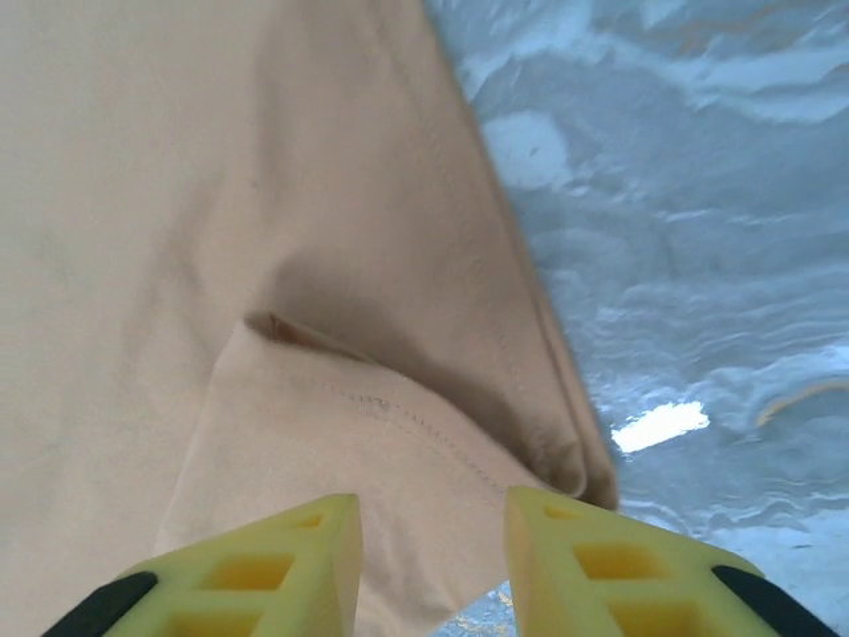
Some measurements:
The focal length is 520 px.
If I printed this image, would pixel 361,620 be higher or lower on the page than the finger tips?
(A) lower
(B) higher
(A)
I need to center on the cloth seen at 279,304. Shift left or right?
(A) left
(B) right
(A)
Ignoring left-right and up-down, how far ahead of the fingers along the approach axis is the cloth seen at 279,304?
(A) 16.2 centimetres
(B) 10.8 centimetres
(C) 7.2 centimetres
(C)
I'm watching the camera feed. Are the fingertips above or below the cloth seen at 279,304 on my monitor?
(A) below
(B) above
(A)
